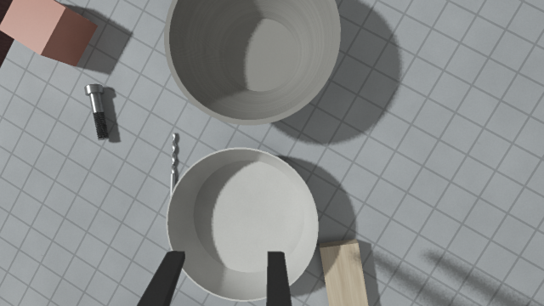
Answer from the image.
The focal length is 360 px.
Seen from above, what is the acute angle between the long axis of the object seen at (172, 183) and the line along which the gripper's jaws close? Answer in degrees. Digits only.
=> 88
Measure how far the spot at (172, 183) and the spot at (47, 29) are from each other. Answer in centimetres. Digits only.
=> 12.7
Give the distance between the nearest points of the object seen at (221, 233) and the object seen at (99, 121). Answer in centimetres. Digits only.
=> 6.9
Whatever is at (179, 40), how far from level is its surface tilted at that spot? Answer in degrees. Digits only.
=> 66
